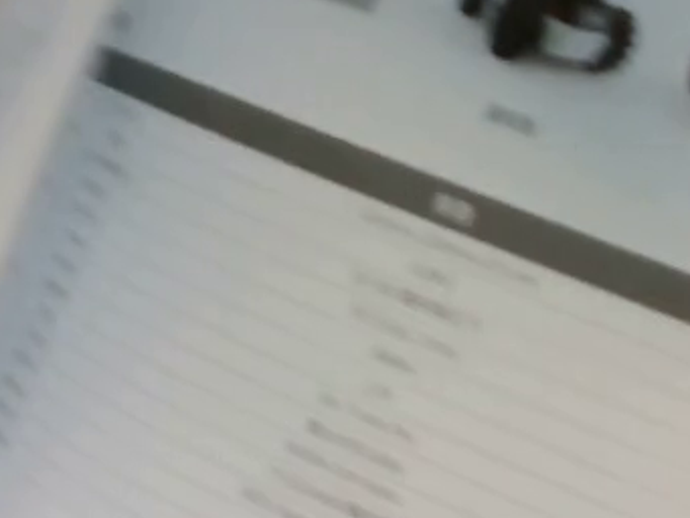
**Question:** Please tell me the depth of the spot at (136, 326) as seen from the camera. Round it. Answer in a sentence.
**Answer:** Along the camera's viewing axis, the spot at (136, 326) is 25 centimetres out.

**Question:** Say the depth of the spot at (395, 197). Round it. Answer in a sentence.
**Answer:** The spot at (395, 197) is at a depth of 22 centimetres.

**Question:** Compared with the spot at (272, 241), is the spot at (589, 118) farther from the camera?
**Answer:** no

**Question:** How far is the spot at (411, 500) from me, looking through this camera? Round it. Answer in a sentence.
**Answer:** The spot at (411, 500) is at a depth of 21 centimetres.

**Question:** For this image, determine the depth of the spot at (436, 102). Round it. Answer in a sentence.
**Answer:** The camera is separated from the spot at (436, 102) by 22 centimetres.

